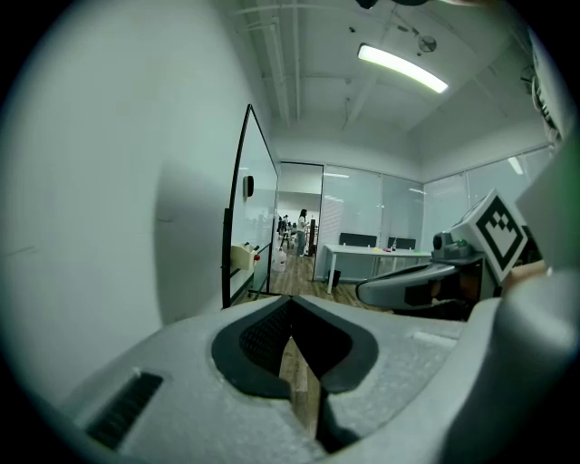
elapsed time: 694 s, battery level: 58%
The point at (245, 141) vs the whiteboard at (259, 226): is the first one farther from the camera? (Y/N) -> N.
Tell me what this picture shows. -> A wide-angle view past a gripper's jaws shows a white office room with a whiteboard, a desk with monitors, glass partitions and an open doorway with a person beyond it.
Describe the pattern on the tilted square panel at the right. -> It has a blocky black-and-white pattern like a fiducial marker, with a white border.
How long would a straight line from the point at (345, 243) to the point at (369, 298) be? -> 261 cm.
Could you work out the distance between the point at (325, 165) and the point at (358, 266)? -> 212 cm.
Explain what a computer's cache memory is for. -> It keeps frequently used data close to the processor so that it can be accessed faster.
Can you measure the point at (245, 141) to the whiteboard at (259, 226)? -> 65 cm.
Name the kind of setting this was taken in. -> An indoor office or lab
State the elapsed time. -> 694 s
